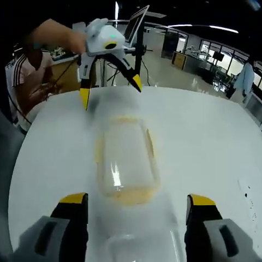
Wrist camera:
distance between the spot at (94,138) and the round white table at (206,142):
288 mm
camera-nearest of the round white table at (206,142) and the spot at (66,183):
The spot at (66,183)
depth excess of the spot at (163,90) over the spot at (94,138):
194 mm
